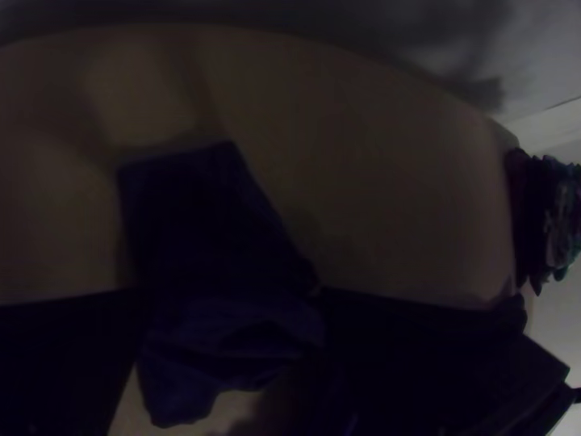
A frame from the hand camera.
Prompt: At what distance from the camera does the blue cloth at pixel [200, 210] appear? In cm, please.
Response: Maybe 14.7cm.

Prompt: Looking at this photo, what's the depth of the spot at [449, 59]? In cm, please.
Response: Around 39.4cm.

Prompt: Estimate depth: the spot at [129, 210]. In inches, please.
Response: The spot at [129, 210] sits about 5.5in away.

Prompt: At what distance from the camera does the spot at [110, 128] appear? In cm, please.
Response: It's roughly 14.3cm from the lens.

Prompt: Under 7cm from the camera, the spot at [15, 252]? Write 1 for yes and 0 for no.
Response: 0

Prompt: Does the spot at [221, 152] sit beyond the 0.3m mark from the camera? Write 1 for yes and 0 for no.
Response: 0

